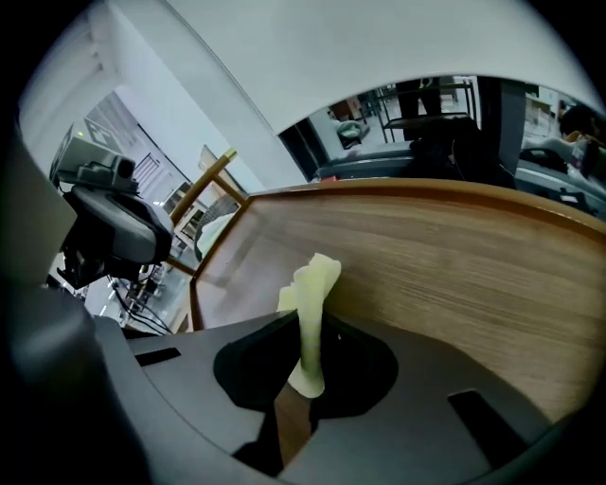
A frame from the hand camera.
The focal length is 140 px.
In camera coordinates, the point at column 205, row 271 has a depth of 29.1 cm.
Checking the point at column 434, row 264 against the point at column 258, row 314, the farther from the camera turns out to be the point at column 258, row 314.
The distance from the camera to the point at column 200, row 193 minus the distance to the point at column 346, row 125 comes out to -76.8 cm.
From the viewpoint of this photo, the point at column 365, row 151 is 79.4 cm away.
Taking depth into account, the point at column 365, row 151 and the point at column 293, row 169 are 47.5 cm apart.
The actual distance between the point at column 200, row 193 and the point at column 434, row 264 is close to 42.4 cm.
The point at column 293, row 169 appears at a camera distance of 76.3 cm.
